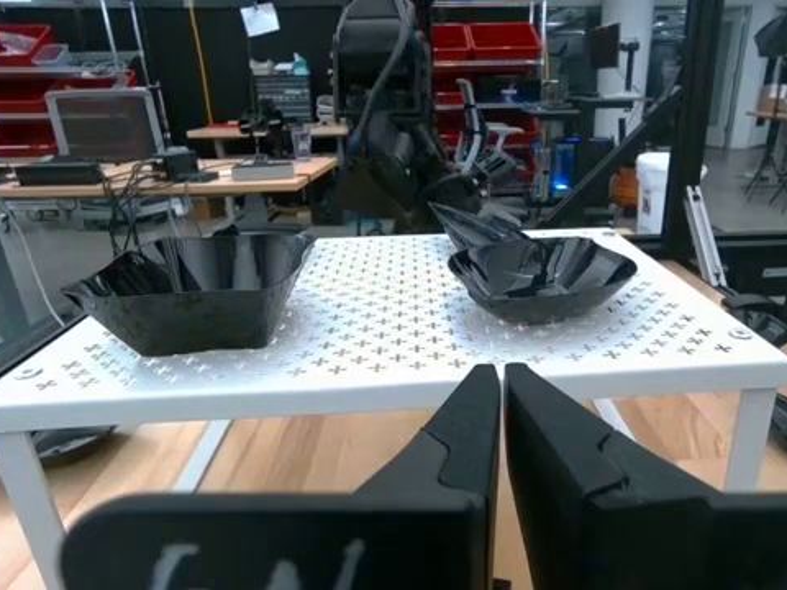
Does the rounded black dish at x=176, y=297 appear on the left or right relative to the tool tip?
Left

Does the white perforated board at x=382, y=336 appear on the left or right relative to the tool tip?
Left

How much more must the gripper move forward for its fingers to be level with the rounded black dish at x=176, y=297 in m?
Approximately 0.09 m

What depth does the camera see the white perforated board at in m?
Approximately 0.24 m

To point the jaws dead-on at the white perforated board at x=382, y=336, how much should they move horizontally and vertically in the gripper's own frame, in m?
0.04 m left / 0.04 m down

